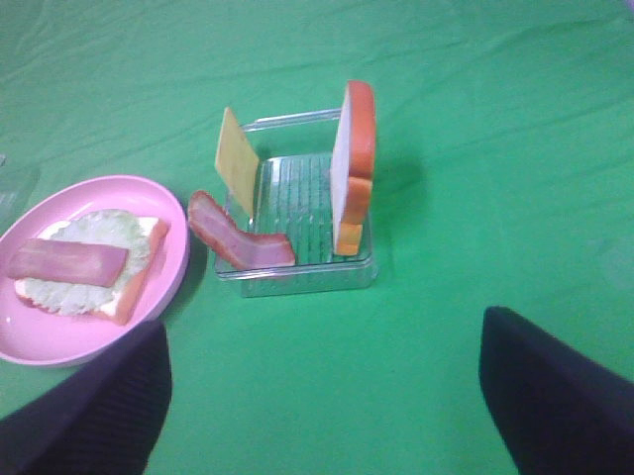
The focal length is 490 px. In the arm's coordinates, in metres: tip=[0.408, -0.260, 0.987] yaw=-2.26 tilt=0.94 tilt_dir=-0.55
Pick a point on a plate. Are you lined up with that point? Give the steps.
Plate: at (36, 336)
Where the gripper would land, going straight down: (379, 468)
Offset right in the image ≈ -0.292 m
Offset up in the image ≈ 0.113 m
Image right, in the arm's axes = (cos(yaw), sin(yaw)) = (cos(-2.26), sin(-2.26)) = (-0.636, -0.772)
Image up, in the arm's axes = (-sin(yaw), cos(yaw)) = (0.772, -0.636)
Move = offset right × image right + offset up × image up = -0.292 × (-0.636, -0.772) + 0.113 × (0.772, -0.636) = (0.273, 0.154) m
New position = tip + move = (0.408, -0.260) + (0.273, 0.154) = (0.681, -0.106) m
Distance to move = √(0.273² + 0.154²) = 0.313 m
Lined up (within 0.02 m)? 0.313 ≥ 0.02, so no
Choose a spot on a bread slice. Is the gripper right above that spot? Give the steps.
Bread slice: at (355, 142)
Where the gripper would land, going straight down: (379, 468)
Offset right in the image ≈ 0.005 m (as if seen from straight overhead; perspective puts the point's pixel left of the landing spot)
Offset up in the image ≈ 0.202 m
Image right, in the arm's axes = (cos(yaw), sin(yaw)) = (cos(-2.26), sin(-2.26)) = (-0.636, -0.772)
Image up, in the arm's axes = (-sin(yaw), cos(yaw)) = (0.772, -0.636)
Move = offset right × image right + offset up × image up = 0.005 × (-0.636, -0.772) + 0.202 × (0.772, -0.636) = (0.153, -0.132) m
New position = tip + move = (0.408, -0.260) + (0.153, -0.132) = (0.561, -0.392) m
Distance to move = √(0.153² + (-0.132)²) = 0.202 m
Lined up (within 0.02 m)? 0.202 ≥ 0.02, so no
